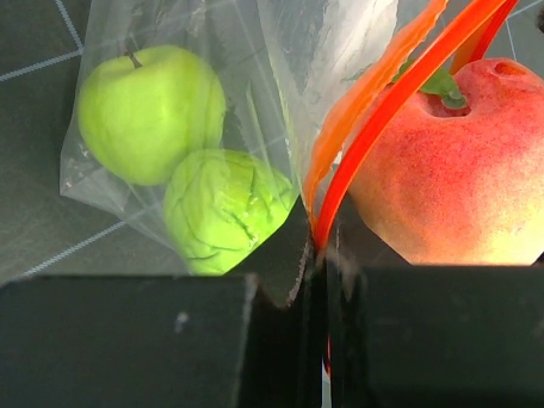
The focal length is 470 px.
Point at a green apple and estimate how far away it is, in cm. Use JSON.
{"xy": [149, 104], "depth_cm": 27.2}
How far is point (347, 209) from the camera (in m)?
0.123
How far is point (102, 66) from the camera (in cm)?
28.6
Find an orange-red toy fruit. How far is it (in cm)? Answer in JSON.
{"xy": [470, 186], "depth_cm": 12.1}
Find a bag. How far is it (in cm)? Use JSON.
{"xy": [203, 85], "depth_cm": 28.9}
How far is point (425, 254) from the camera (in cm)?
12.7
